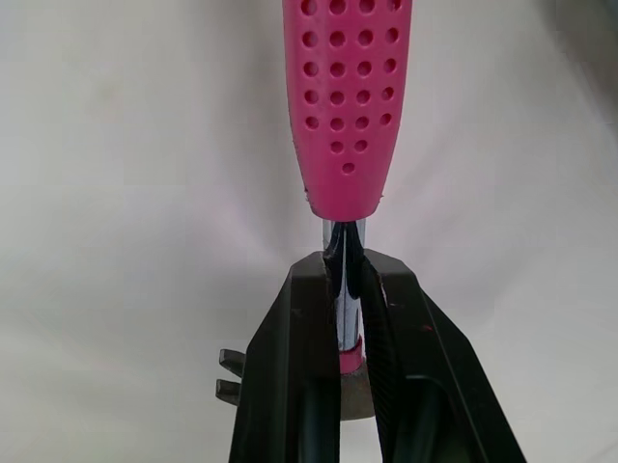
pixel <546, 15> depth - 11 cm.
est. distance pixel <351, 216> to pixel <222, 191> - 5 cm.
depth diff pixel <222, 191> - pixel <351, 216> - 3 cm.
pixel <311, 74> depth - 7 cm.
